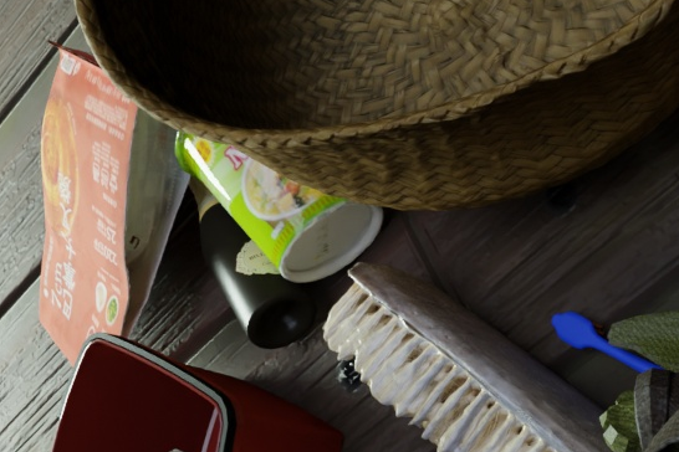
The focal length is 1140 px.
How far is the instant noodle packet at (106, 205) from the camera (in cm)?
80.0
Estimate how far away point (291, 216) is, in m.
0.637
